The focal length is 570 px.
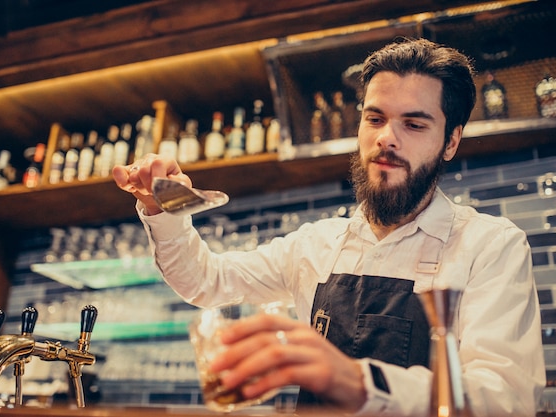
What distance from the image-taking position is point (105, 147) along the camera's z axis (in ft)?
10.1

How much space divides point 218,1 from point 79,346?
5.48ft

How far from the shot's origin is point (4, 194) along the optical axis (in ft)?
9.67

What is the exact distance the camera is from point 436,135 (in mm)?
1692

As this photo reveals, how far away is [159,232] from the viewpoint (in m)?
1.48

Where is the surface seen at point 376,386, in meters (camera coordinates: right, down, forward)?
(0.13, 0.24, 0.79)

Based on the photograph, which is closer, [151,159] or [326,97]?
[151,159]

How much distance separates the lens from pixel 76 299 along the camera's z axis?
10.2 ft

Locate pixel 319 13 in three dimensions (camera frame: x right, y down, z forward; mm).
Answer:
(168, -790, 2325)

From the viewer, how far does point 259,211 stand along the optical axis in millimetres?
3014

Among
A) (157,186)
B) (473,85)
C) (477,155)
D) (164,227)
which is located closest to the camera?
(157,186)

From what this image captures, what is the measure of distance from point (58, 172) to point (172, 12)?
105cm

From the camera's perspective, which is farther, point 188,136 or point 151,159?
point 188,136

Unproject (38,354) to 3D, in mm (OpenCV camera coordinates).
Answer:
(-548, 334, 1312)

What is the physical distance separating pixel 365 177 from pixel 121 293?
1.85 meters

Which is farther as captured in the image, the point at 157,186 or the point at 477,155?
the point at 477,155

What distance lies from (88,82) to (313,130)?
1.19 meters

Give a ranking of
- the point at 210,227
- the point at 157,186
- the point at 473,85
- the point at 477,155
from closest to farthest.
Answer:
1. the point at 157,186
2. the point at 473,85
3. the point at 477,155
4. the point at 210,227

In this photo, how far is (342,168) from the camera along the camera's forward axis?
258 centimetres

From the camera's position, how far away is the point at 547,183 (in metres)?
2.42

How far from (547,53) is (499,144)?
1.37 feet

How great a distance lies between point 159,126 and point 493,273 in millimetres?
1942

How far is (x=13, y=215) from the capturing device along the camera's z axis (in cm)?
327
